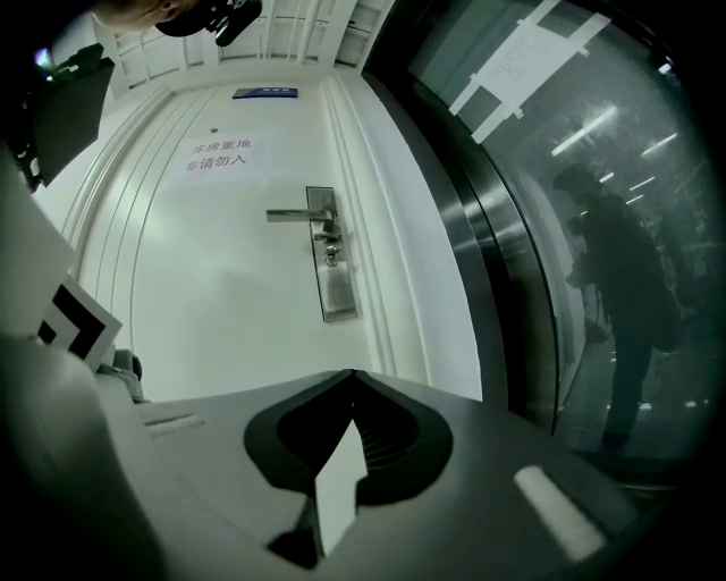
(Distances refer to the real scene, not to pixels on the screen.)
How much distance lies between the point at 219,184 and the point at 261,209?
0.505ft

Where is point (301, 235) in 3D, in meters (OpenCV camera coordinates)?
(-0.132, -0.112, 0.362)

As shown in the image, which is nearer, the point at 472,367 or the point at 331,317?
the point at 331,317

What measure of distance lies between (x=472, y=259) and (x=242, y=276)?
0.564 metres

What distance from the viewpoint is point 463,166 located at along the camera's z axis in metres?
0.486

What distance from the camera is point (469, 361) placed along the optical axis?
1.273 ft

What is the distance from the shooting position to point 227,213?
318mm

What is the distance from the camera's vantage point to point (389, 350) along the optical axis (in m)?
0.320

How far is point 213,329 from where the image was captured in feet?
0.858

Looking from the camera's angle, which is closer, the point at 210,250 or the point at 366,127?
the point at 210,250

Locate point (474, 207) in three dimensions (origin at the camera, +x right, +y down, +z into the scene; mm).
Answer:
(360, -247, 454)

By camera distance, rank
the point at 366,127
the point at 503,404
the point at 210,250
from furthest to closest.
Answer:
the point at 366,127
the point at 503,404
the point at 210,250

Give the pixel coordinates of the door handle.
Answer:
(302, 212)

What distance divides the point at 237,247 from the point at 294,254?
0.407 ft

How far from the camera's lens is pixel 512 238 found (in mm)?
396

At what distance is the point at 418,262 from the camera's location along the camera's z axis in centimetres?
40.2

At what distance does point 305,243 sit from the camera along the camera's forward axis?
361 millimetres

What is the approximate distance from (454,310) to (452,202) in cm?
32.5
